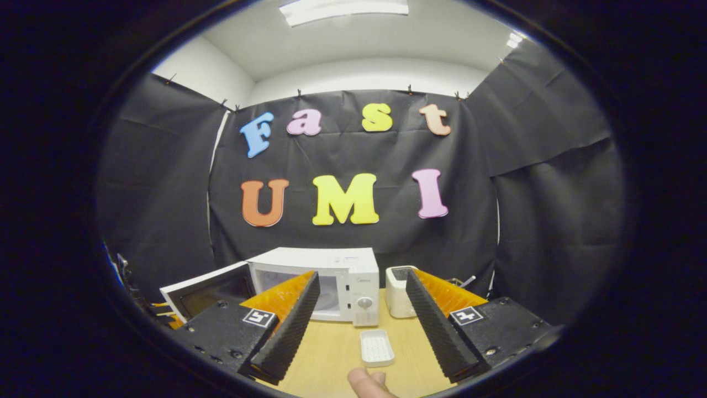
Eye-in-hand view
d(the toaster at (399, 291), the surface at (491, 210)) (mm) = 820
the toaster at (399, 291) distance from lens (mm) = 470
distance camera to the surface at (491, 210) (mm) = 838
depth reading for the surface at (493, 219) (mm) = 829
